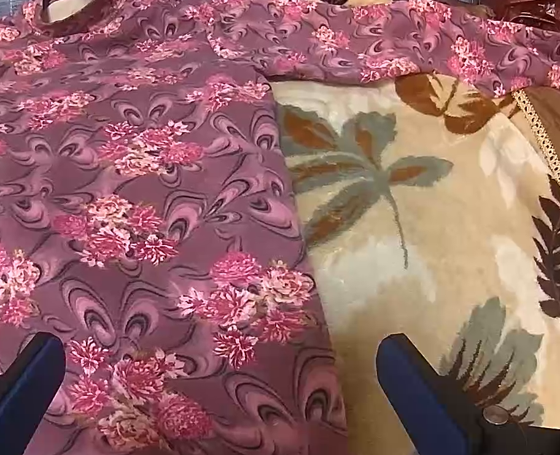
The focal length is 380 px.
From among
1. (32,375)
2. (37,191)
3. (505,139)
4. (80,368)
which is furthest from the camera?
(505,139)

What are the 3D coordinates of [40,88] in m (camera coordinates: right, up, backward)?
(-0.202, 0.122, -0.264)

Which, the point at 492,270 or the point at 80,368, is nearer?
the point at 80,368

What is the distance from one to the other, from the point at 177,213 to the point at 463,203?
20.7 cm

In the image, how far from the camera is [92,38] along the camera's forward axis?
33.5cm

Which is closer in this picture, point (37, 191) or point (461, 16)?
point (37, 191)

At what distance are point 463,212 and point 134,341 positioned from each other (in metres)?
0.237

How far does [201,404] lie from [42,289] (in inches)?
4.03

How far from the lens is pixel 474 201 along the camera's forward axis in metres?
0.268

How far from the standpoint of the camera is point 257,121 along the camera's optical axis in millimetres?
264

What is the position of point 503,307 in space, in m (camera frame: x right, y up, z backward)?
(0.153, -0.053, -0.219)

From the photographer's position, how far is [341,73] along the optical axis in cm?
33.0

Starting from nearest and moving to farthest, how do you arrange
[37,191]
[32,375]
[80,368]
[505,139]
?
[32,375] < [80,368] < [37,191] < [505,139]

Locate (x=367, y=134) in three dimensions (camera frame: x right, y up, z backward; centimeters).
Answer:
(7.1, 7.2, -28.9)

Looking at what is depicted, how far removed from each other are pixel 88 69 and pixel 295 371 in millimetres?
311

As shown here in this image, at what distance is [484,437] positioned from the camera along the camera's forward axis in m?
0.063

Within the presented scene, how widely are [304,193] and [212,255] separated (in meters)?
0.075

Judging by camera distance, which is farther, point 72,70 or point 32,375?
point 72,70

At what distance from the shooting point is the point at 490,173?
281mm

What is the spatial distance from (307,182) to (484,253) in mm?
138

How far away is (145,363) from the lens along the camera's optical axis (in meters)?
0.161

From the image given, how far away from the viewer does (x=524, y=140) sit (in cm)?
27.0

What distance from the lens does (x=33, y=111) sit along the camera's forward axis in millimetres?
243
